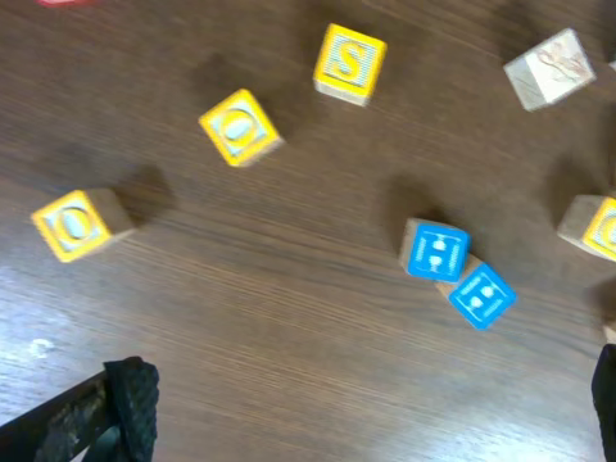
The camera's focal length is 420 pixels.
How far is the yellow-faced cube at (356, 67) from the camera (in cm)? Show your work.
Real size: about 3.2 cm
Edge pixels: (320, 56), (378, 74)
Size in the image = sqrt((378 - 320)^2 + (74 - 56)^2) = 61 px
Distance = focal length * real size / size in the image = 420 * 3.2 / 61 = 22.0 cm
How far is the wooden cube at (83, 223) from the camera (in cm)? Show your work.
Real size: about 3.4 cm
Edge pixels: (67, 194), (98, 250)
Size in the image = sqrt((98 - 67)^2 + (250 - 194)^2) = 64 px
Distance = focal length * real size / size in the image = 420 * 3.4 / 64 = 22.3 cm
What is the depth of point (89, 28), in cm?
23.9
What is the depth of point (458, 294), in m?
0.241
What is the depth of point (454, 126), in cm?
25.8
